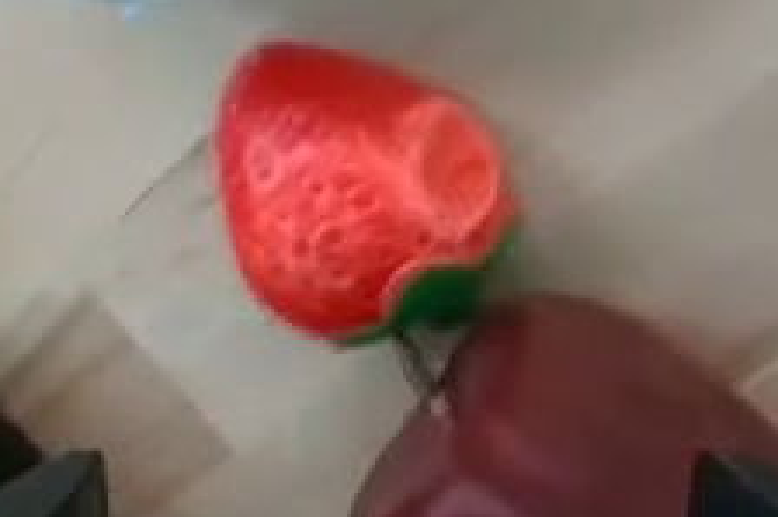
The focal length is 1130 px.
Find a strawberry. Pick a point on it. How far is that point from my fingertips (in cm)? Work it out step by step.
Where the fingertips would meet: at (405, 492), depth ≈ 11.0 cm
Strawberry: at (356, 157), depth ≈ 15.5 cm
Forward = object depth - fingertip depth = 15.5 - 11.0 = 4.5 cm
Right of the fingertips ≈ -0.3 cm
Down from the fingertips ≈ -3.8 cm
Distance = √(forward² + right² + down²) = √(4.5² + (-0.3)² + (-3.8)²) = 5.9 cm
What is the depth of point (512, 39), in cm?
15.7
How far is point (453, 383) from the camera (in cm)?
14.8
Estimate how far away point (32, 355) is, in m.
0.209
